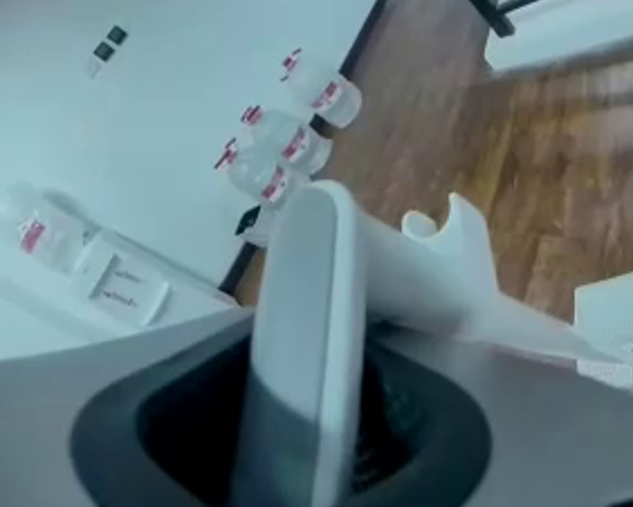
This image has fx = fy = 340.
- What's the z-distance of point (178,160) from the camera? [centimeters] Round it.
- Around 171 centimeters.
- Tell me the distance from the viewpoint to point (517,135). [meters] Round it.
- Around 0.95 meters.
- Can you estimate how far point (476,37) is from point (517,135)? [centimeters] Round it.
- Around 64 centimeters.
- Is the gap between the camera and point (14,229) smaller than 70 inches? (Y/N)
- Y.
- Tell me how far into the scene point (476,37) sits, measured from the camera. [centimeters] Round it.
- Around 122 centimeters.
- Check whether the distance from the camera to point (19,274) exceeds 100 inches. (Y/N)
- N.
